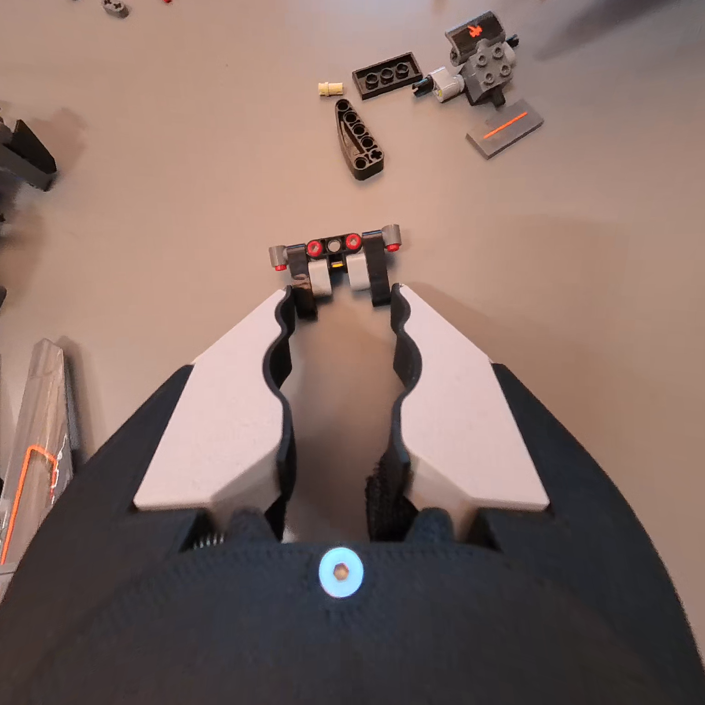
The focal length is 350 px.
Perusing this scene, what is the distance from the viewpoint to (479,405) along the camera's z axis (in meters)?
0.082

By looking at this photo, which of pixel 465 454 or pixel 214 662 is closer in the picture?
pixel 214 662

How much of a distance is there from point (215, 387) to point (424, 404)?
4.9cm

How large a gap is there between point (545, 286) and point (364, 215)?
3.32 inches

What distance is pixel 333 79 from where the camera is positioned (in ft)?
0.563

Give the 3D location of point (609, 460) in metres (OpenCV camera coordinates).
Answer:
(0.096, 0.040, 0.139)

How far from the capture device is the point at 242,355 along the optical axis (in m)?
0.095

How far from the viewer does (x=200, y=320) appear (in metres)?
0.156

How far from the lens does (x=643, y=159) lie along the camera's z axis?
6.14 inches

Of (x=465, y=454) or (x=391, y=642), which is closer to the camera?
(x=391, y=642)

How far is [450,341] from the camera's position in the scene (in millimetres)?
102

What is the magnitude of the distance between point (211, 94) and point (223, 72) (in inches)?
0.58

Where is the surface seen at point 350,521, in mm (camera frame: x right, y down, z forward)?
(-1, 63, 140)

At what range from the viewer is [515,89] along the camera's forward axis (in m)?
0.165

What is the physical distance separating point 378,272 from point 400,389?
49 millimetres

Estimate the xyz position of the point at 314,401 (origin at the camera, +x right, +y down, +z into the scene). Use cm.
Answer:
(-1.6, 2.0, 14.8)

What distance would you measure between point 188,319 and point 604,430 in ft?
0.576

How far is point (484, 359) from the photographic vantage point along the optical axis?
95mm

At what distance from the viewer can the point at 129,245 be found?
6.41 inches

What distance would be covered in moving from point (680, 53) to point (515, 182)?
0.106 metres
